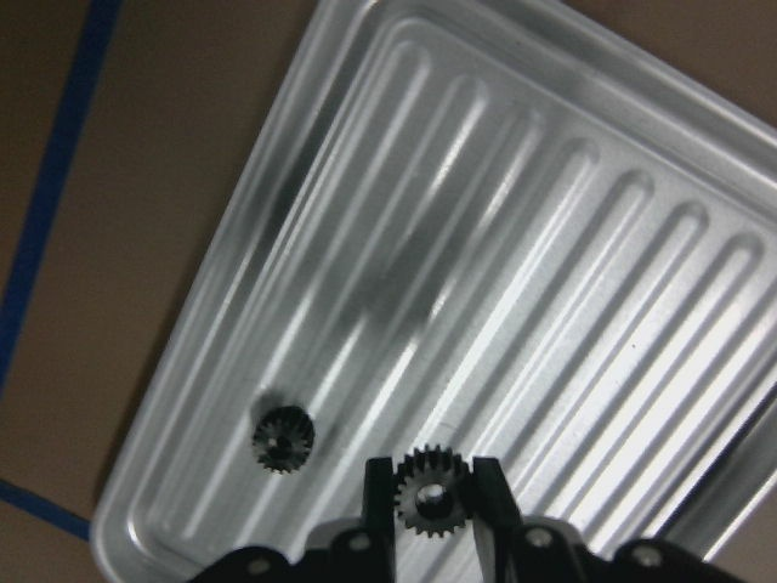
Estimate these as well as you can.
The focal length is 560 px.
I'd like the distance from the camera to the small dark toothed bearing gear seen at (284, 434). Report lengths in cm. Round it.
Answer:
Approximately 20 cm
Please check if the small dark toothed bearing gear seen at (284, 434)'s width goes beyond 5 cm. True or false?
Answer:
False
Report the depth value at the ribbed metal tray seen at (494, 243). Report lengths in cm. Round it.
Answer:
Approximately 19 cm
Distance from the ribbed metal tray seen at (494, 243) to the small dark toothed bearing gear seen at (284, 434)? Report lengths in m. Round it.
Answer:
Approximately 0.10 m
